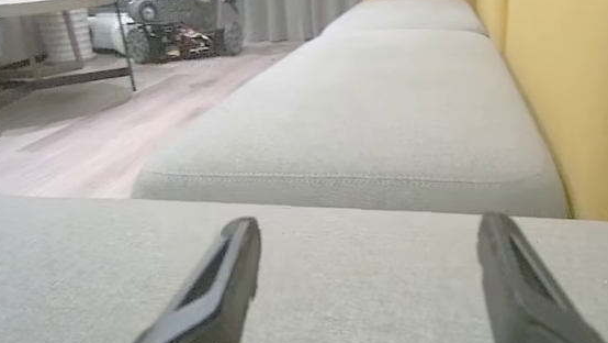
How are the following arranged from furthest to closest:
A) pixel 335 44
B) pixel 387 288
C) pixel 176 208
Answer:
1. pixel 335 44
2. pixel 176 208
3. pixel 387 288

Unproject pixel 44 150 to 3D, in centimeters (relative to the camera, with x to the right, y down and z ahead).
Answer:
(-86.4, -7.0, 191.4)

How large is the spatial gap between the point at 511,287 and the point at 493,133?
0.649 meters

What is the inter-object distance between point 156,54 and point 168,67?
0.219 meters

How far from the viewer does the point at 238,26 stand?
3531 mm

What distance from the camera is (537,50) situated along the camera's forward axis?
94.9cm

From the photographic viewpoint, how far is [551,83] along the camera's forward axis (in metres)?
0.788

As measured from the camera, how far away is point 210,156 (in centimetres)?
71.0

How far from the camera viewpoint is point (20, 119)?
2337mm

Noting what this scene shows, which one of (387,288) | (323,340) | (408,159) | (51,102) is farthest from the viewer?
(51,102)

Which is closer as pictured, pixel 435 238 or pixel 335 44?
pixel 435 238

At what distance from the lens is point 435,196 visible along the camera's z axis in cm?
61.3

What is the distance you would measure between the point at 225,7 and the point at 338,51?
8.178 feet

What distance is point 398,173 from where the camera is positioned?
0.632 metres

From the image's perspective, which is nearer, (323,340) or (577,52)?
(323,340)

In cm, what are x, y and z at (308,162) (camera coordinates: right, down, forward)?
(0.7, -1.1, 67.0)

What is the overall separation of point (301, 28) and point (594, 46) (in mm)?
3401

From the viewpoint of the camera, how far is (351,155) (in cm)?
66.7

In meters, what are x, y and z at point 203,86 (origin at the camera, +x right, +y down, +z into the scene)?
(-0.480, -0.411, 2.712)

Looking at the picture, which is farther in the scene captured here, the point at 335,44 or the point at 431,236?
the point at 335,44

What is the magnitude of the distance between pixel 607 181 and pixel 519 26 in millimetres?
723

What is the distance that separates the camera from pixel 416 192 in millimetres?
618

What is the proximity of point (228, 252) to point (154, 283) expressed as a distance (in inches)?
11.21
